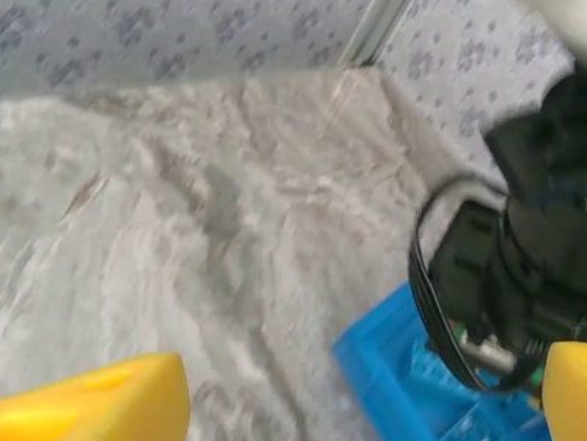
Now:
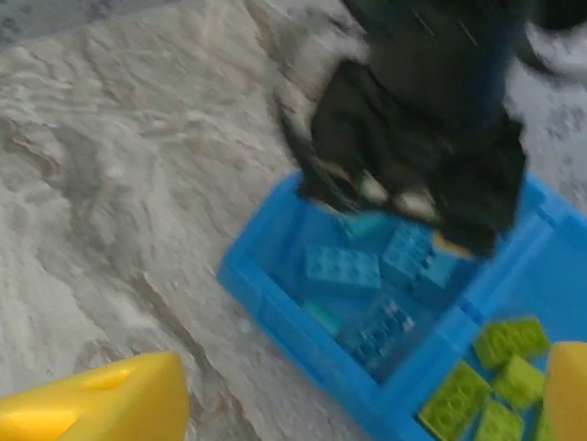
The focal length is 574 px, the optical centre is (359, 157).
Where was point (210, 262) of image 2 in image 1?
[321, 330]
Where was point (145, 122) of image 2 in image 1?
[281, 178]
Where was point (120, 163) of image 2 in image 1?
[256, 213]
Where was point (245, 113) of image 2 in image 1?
[368, 189]
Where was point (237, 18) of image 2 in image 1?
[373, 96]
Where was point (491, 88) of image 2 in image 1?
moved
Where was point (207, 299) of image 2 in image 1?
[313, 366]
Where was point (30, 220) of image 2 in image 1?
[172, 249]
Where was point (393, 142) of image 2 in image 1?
moved
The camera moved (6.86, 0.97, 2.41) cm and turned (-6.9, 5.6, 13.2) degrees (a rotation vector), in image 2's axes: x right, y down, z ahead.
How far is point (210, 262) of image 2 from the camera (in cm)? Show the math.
Same point in image 1: (321, 330)
Lens distortion: small
With the camera's turn undone = (321, 330) rotated by (6.9, -5.6, -13.2) degrees = (299, 269)
Parallax in x = 299 - 210 = 89 px
Pixels from centre = 299 - 359 = -60 px
Depth = (focal length · move right - pixels from centre · move ahead) / parallax = (574 · 6.86 - (-60) · 2.41) / 89 = (3937.64 - (-144.6)) / 89 = 4082.24 / 89 = 45.9 cm
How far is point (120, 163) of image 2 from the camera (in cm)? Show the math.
Same point in image 1: (256, 213)
Lens distortion: small
With the camera's turn undone = (256, 213) rotated by (6.9, -5.6, -13.2) degrees = (206, 174)
Parallax in x = 206 - 120 = 86 px
Pixels from centre = 206 - 359 = -153 px
Depth = (focal length · move right - pixels from centre · move ahead) / parallax = (574 · 6.86 - (-153) · 2.41) / 86 = (3937.64 - (-368.73)) / 86 = 4306.37 / 86 = 50.1 cm
